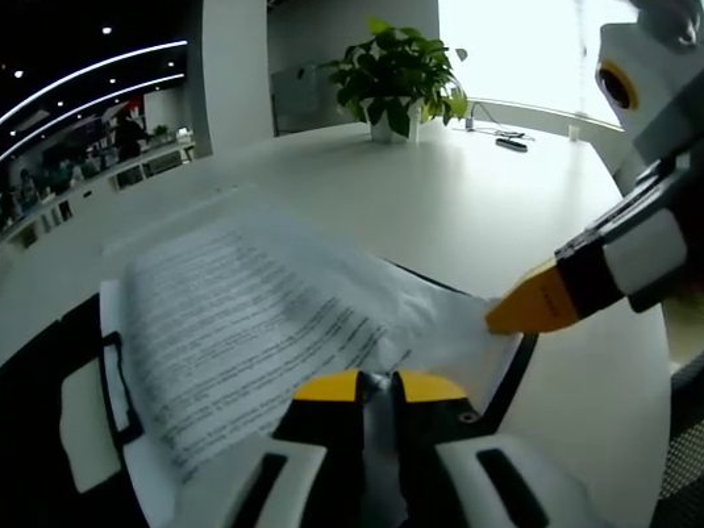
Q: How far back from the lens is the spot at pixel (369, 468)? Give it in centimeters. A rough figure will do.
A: 9
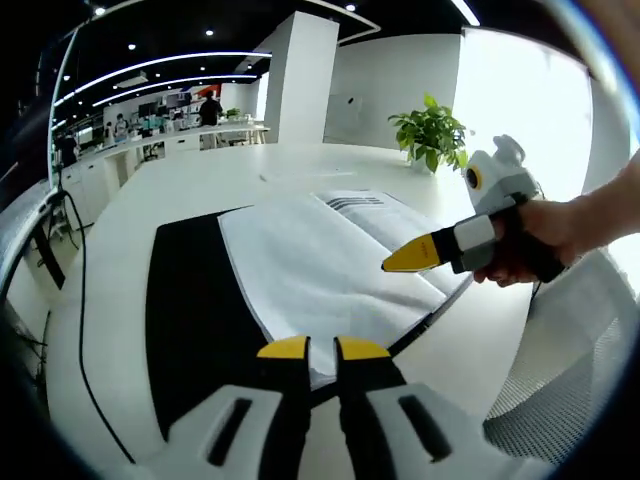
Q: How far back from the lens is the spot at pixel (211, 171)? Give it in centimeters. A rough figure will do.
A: 54
